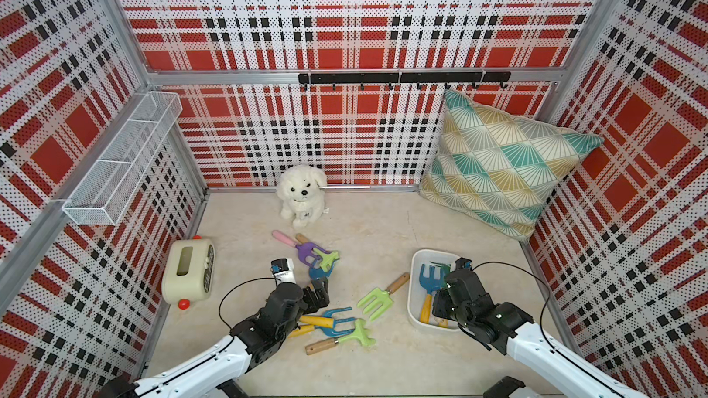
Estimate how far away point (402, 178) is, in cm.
128.8
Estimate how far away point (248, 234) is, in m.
1.11
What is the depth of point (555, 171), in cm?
87.3
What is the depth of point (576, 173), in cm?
90.6
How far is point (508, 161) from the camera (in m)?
0.91
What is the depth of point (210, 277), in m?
0.97
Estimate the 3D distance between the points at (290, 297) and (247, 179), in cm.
76.4
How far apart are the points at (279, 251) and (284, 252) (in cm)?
1.9
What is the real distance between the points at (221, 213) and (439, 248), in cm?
77.8
